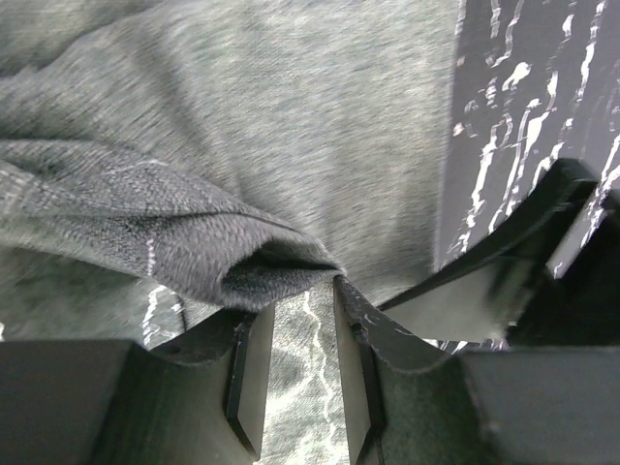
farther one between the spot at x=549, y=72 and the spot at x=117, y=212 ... the spot at x=549, y=72
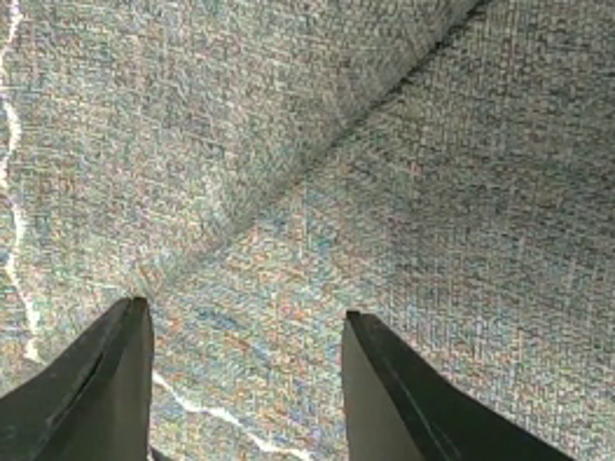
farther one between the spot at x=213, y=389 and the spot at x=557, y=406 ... the spot at x=213, y=389
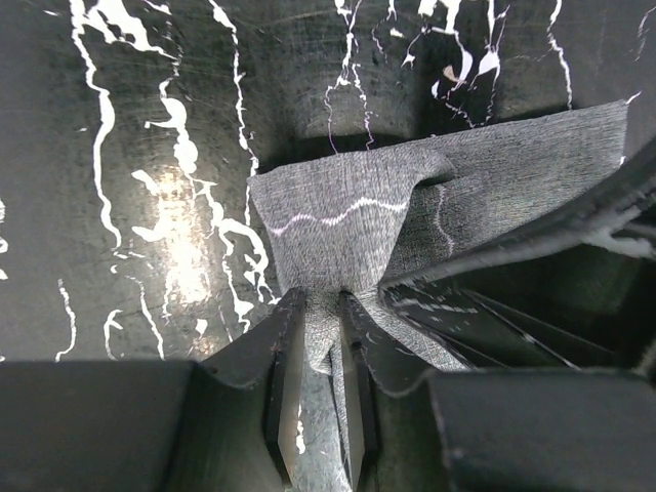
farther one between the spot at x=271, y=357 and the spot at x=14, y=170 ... the spot at x=14, y=170
